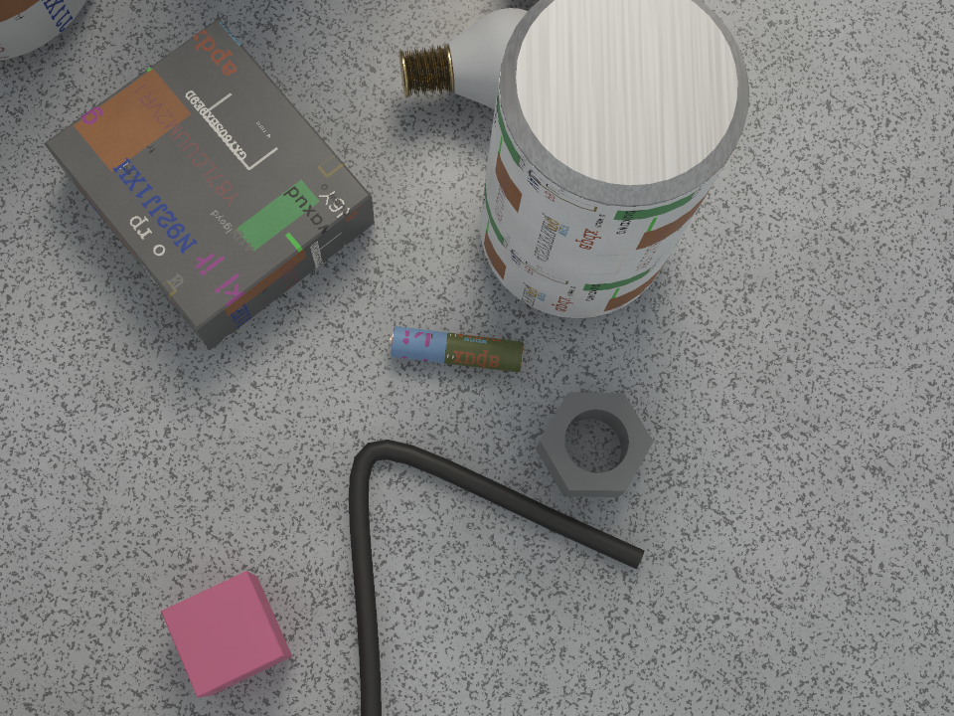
So how far away from us is the battery located at (456,349) in this picture?
=> About 0.439 m from the camera.
What's the depth to the cube located at (226,633)?
=> About 0.398 m from the camera.
Work out how far the can located at (605,146) is from the cube located at (226,633).
=> Best guess: 0.185 m.
